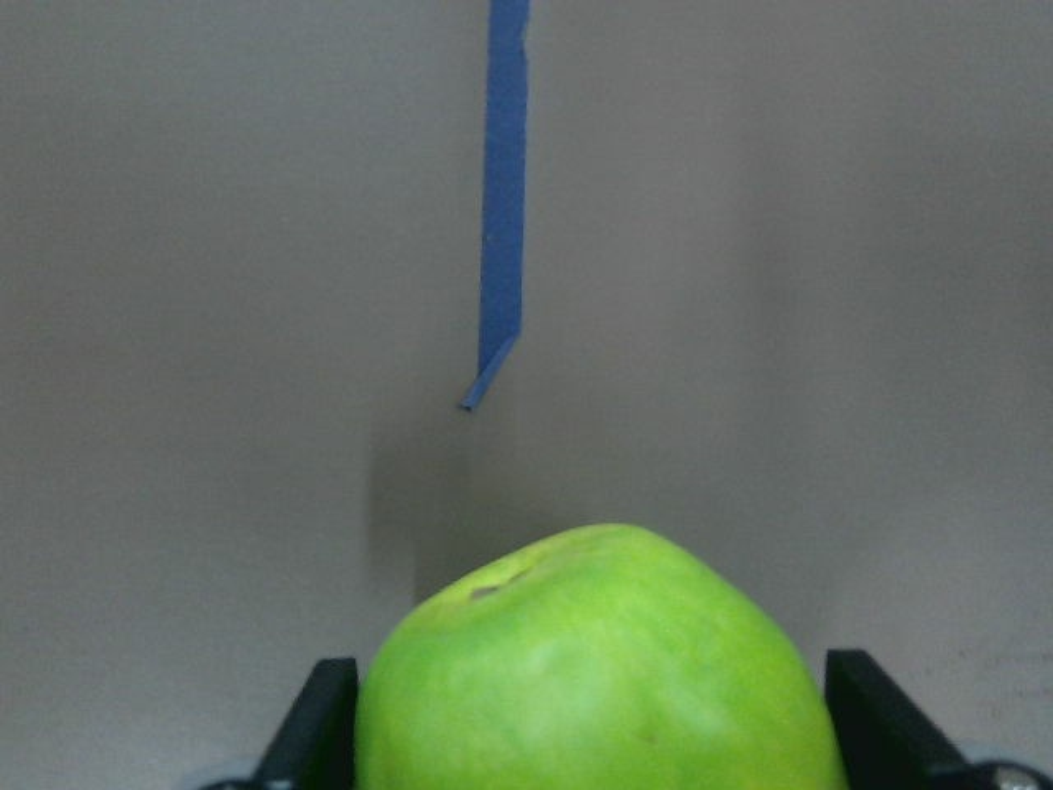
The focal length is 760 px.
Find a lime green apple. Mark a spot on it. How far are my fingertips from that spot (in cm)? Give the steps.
Where the fingertips would meet: at (586, 672), depth ≈ 16.0 cm
Lime green apple: at (589, 662), depth ≈ 12.7 cm
Forward = object depth − fingertip depth = 12.7 − 16.0 = -3.3 cm
Right of the fingertips ≈ -0.2 cm
Down from the fingertips ≈ -1.4 cm
Straight-line distance = √(forward² + right² + down²) = √((-3.3)² + (-0.2)² + (-1.4)²) = 3.6 cm
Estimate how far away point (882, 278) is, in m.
0.185
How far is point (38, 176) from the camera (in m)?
0.174
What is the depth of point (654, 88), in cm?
18.3
